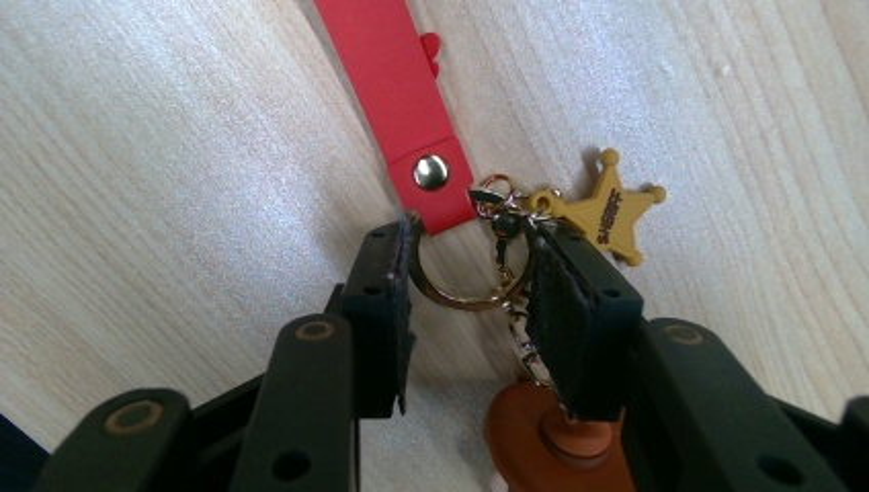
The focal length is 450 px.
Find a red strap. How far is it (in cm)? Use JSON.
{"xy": [390, 66], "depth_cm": 9.0}
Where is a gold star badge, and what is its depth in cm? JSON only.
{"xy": [605, 216], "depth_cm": 10.5}
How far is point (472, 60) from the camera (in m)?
0.096
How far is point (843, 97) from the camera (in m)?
0.104
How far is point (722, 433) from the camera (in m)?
0.050
